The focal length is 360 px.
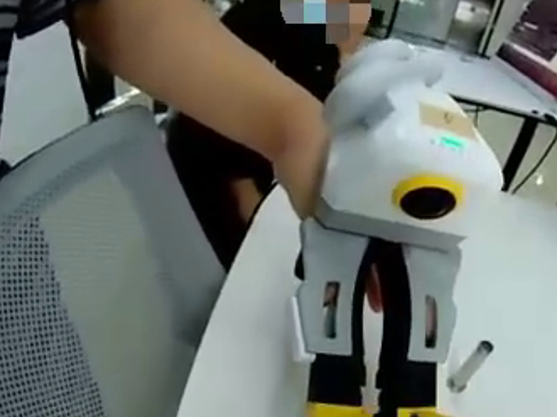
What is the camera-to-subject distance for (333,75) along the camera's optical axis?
894mm

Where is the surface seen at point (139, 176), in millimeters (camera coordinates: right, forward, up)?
(-107, 257, 26)

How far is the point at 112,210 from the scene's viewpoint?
0.774 feet

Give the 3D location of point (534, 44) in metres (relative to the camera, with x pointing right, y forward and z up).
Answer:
(0.475, 0.532, 0.360)

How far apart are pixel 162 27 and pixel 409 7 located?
5.227m

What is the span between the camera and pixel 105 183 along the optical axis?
231mm

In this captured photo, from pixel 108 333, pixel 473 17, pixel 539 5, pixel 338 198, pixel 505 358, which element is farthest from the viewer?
pixel 473 17

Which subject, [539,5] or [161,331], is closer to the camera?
[161,331]

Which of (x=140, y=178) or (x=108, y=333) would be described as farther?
(x=140, y=178)

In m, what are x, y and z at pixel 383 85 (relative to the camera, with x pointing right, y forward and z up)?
(0.040, 0.137, 0.052)

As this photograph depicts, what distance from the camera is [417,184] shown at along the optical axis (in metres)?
0.126

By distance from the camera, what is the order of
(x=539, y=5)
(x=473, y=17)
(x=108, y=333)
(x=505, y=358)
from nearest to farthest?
(x=108, y=333) → (x=505, y=358) → (x=539, y=5) → (x=473, y=17)

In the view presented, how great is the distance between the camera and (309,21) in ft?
2.769

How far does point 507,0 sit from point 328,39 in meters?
4.857

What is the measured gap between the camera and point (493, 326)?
0.919 ft

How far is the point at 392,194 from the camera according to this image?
13.5 centimetres

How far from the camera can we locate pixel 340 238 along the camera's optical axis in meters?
0.167

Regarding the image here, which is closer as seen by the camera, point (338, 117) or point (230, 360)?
point (338, 117)

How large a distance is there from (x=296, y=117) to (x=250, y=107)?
0.107 ft

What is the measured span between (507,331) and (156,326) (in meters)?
0.315

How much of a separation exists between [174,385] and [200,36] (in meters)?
0.256

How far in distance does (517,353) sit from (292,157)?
0.860ft

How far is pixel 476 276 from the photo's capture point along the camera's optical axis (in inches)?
13.35
